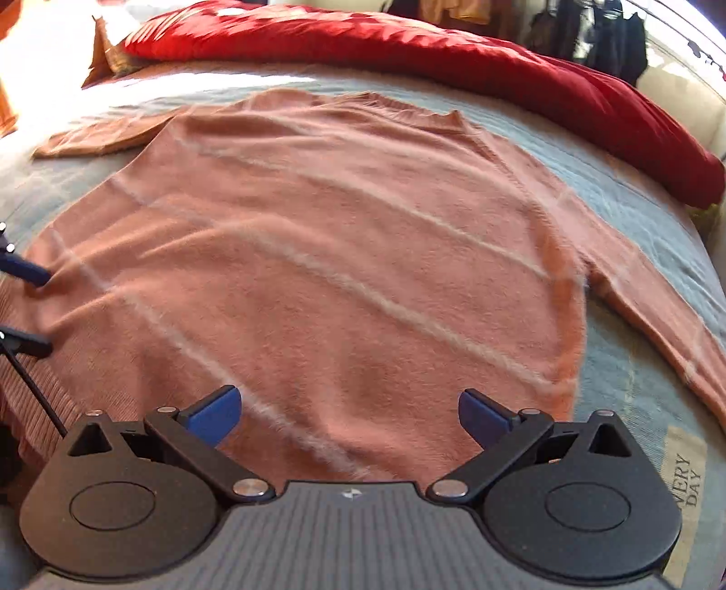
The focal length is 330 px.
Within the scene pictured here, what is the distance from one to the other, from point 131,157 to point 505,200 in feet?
1.419

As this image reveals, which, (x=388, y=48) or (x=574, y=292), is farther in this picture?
(x=388, y=48)

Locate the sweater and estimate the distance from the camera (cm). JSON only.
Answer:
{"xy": [340, 226], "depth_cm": 23.8}

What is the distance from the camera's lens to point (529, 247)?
0.801 feet

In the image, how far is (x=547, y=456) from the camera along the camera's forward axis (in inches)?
2.95

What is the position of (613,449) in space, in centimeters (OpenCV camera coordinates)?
(7.1, 3.7, 6.6)

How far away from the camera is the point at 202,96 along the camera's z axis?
1.546 feet

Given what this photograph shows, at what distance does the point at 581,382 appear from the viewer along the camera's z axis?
0.621 feet

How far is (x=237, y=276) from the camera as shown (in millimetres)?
209

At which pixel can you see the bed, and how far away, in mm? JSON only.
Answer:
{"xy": [492, 112], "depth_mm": 467}

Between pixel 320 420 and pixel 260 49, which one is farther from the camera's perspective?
pixel 260 49

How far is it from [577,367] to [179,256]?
28.1 cm

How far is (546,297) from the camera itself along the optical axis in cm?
21.6

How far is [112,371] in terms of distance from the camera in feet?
0.543

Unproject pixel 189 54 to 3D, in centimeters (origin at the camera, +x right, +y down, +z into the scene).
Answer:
(-46.7, -74.6, 67.9)

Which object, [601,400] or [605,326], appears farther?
[605,326]

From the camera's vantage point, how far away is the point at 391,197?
26.3 centimetres

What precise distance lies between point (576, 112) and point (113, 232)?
754 millimetres

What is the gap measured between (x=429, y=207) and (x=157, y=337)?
0.220m
